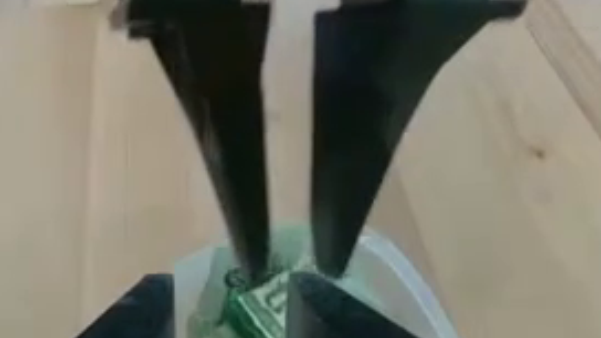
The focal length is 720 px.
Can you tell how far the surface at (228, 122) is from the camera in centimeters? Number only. 17.2
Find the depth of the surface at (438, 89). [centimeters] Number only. 38.0
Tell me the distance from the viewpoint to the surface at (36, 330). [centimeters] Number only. 26.6
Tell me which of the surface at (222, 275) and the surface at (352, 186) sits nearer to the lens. surface at (352, 186)
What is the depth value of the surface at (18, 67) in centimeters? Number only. 38.2
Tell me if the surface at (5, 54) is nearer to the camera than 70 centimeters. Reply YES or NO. YES
